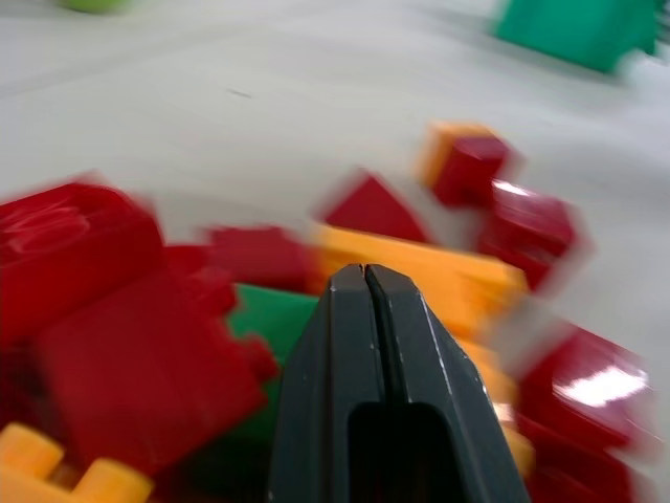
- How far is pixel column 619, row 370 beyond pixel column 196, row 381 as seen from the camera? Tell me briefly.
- 3.5 cm.
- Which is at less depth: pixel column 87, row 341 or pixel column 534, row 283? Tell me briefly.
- Pixel column 87, row 341 is closer.
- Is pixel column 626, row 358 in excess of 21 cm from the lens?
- No
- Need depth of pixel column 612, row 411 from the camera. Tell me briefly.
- 10.4 cm from the camera.
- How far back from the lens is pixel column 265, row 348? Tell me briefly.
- Depth: 9.0 cm.
